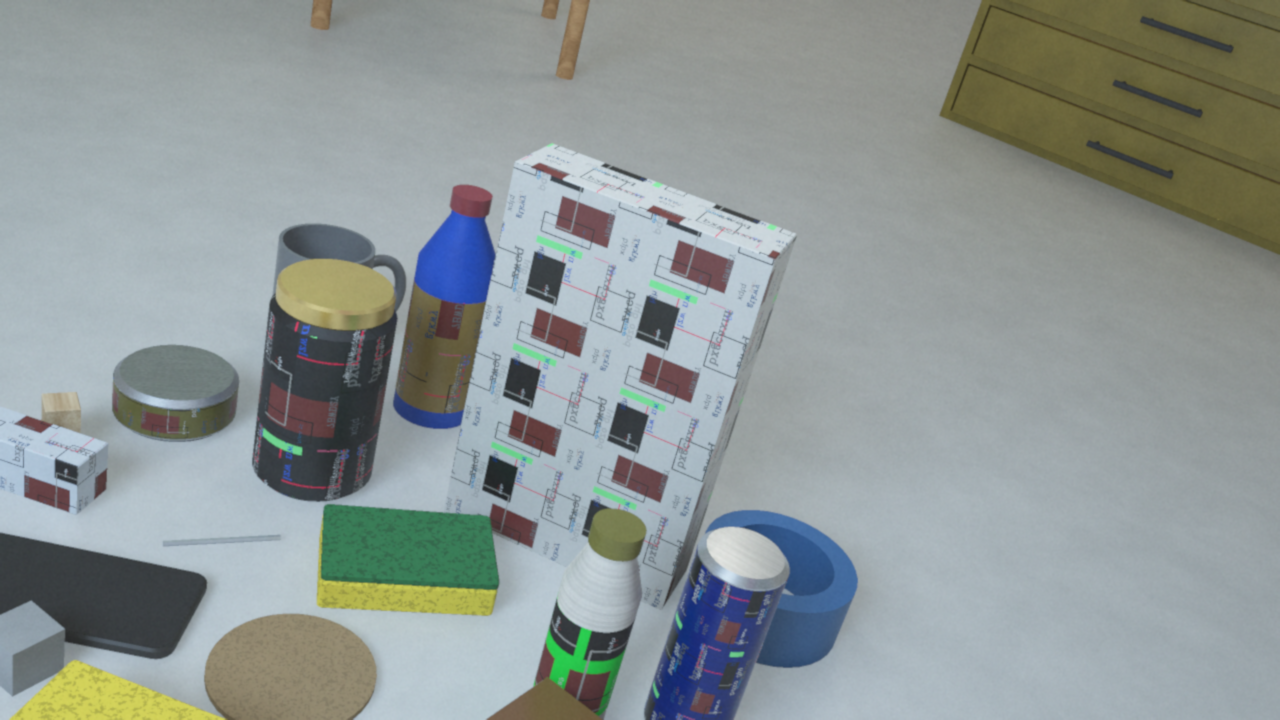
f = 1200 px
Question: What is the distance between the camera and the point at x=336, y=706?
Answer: Depth: 0.670 m.

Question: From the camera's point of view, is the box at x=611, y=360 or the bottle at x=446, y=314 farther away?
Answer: Probably the bottle.

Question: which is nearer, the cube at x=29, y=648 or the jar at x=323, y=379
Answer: The cube is closest.

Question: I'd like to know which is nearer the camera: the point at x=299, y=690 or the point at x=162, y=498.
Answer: The point at x=299, y=690 is closest.

